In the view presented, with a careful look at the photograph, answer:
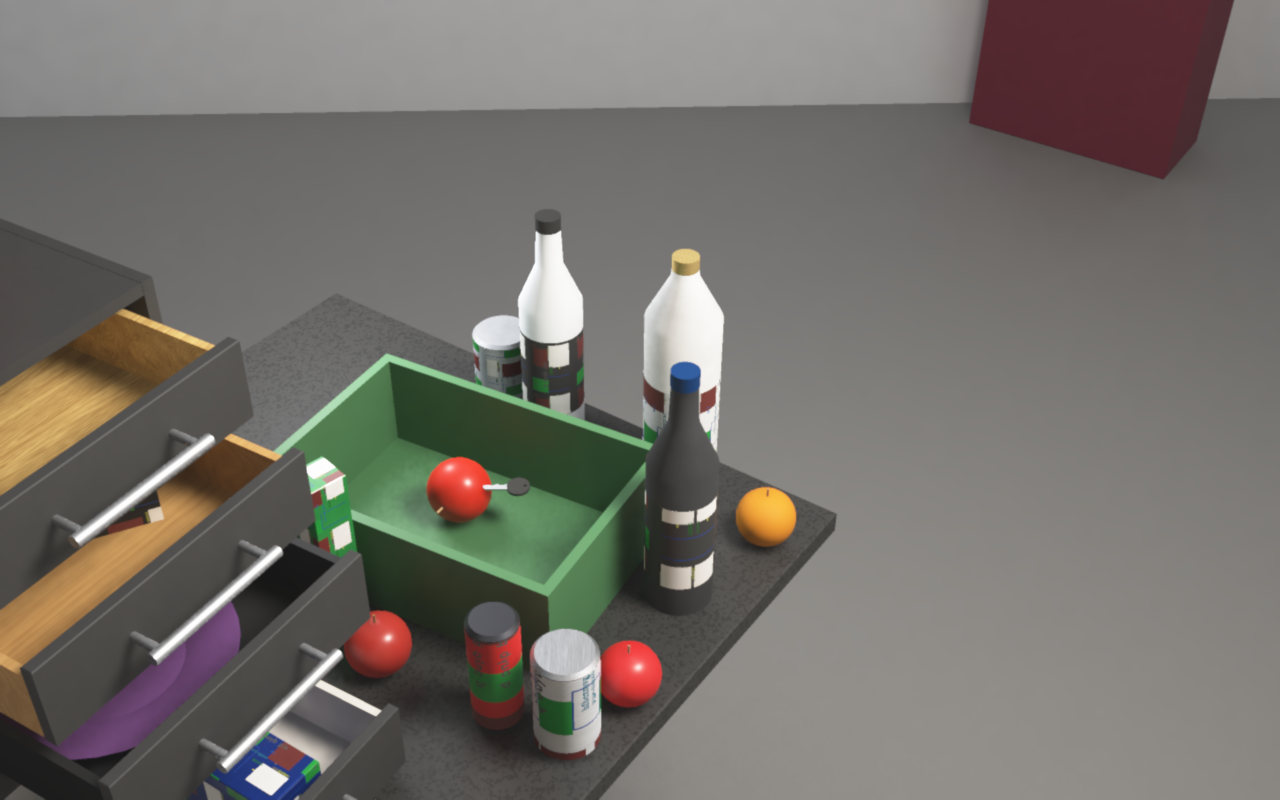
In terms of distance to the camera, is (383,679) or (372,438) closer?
(383,679)

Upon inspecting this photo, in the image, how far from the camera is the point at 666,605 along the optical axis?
156.4 centimetres

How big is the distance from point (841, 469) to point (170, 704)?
80.98 inches

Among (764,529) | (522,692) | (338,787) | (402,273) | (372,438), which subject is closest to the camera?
(338,787)

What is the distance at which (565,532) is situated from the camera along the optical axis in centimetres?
167.0

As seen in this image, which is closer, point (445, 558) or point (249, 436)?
point (445, 558)

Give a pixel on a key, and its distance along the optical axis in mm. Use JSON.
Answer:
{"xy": [512, 487], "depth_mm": 1643}

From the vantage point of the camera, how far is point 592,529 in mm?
1502

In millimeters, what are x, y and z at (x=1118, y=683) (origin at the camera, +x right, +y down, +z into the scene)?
(860, 510, 2611)

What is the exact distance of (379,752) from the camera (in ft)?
4.41

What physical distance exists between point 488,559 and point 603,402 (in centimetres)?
163.5

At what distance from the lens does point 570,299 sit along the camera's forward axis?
5.574 feet

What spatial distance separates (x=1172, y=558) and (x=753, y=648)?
0.88 meters

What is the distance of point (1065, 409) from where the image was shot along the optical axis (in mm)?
3253

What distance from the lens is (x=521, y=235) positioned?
150.76 inches

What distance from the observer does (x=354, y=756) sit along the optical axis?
1.30m

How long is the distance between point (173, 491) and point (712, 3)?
3.28 m

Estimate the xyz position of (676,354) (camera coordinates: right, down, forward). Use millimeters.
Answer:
(40, -50, 1594)
